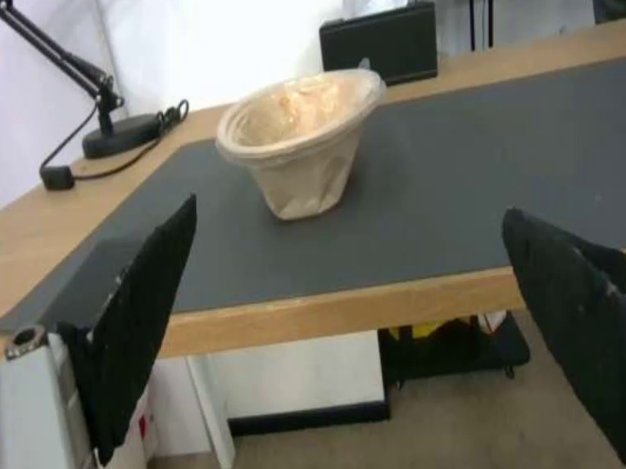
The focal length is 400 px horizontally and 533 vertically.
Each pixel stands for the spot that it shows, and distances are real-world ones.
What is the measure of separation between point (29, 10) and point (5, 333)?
76.5 centimetres

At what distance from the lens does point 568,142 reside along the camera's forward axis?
370 mm

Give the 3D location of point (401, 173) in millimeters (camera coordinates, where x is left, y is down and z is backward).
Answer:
(-87, -45, -392)

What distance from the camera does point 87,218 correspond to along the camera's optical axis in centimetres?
47.5

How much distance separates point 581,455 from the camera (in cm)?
99.8

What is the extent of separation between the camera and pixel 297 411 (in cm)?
122.1

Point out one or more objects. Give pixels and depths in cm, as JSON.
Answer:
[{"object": "tan pulp bowl", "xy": [301, 139], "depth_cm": 28.5}]

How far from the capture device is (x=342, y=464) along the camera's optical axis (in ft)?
3.695

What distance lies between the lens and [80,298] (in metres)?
0.085

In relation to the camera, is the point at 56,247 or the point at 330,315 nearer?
the point at 330,315

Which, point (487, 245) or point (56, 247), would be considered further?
point (56, 247)

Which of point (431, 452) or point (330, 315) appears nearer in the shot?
point (330, 315)

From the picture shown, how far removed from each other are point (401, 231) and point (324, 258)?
6.2cm

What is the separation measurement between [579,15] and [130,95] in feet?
9.549

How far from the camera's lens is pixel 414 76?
2.253 feet

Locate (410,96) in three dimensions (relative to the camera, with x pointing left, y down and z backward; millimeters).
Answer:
(-148, -157, -601)

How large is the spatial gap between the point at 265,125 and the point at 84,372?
35.7cm

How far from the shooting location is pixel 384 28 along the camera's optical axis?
2.196 ft
